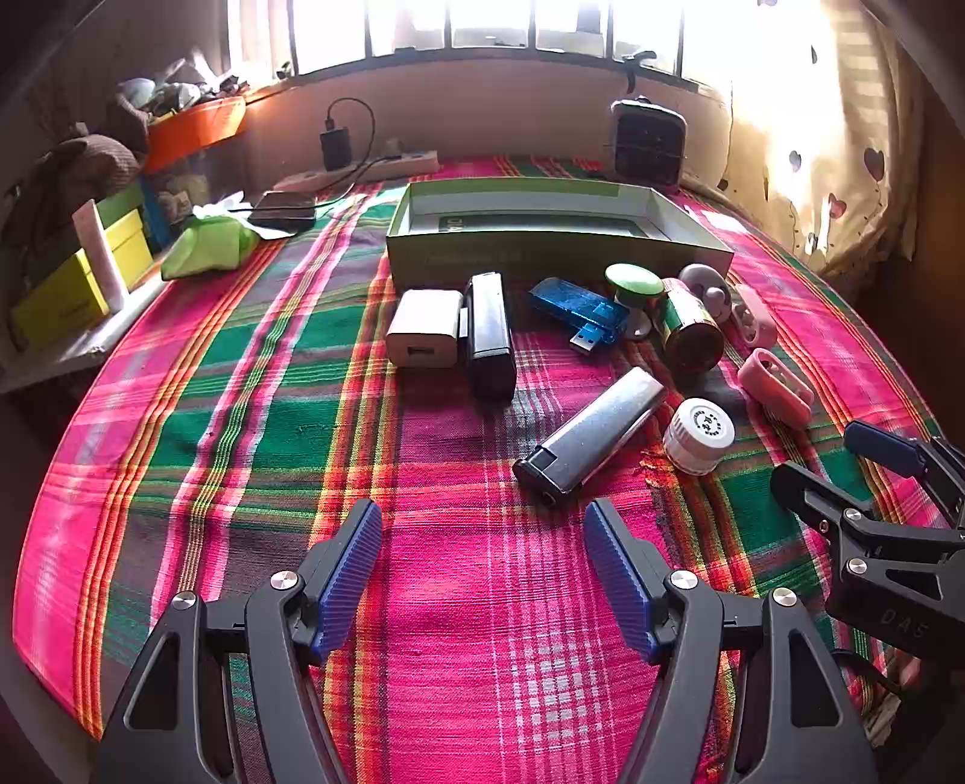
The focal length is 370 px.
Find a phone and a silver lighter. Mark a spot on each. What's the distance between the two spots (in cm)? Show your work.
Phone: pixel (282, 208), depth ≈ 31.1 cm
Silver lighter: pixel (594, 432), depth ≈ 13.6 cm
Offset across the image ≈ 33.7 cm
Depth offset = 31.1 - 13.6 = 17.5 cm
Straight-line distance = sqrt(offset across the image^2 + depth offset^2) = sqrt(33.7^2 + 17.5^2) = 38.0 cm
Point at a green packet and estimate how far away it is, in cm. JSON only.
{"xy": [208, 245], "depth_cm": 24.7}
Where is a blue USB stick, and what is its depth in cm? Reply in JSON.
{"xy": [573, 308], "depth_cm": 18.4}
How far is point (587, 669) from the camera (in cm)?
8.8
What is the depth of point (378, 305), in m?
0.212
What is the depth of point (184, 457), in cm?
14.0
